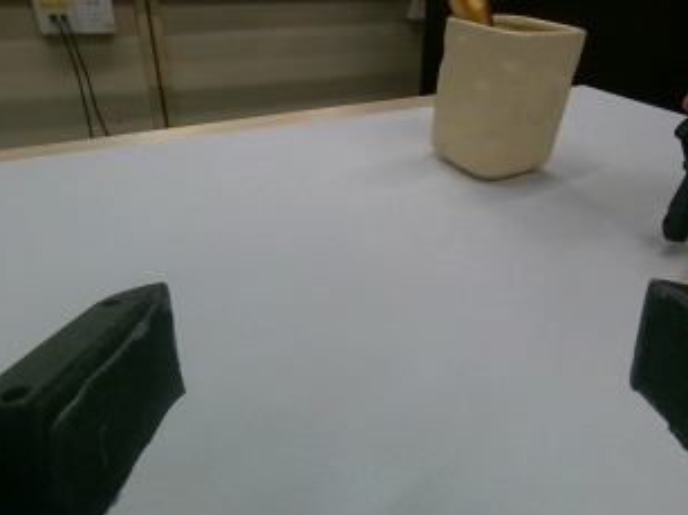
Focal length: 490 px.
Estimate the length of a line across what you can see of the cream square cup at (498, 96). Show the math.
Real size ≈ 9.7 cm
Edge pixels: (437, 87), (563, 106)
Size in pixels = √((563 - 437)² + (106 - 87)²) = 127 px
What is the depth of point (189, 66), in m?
1.420
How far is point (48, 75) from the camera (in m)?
1.223
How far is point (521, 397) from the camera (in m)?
0.204
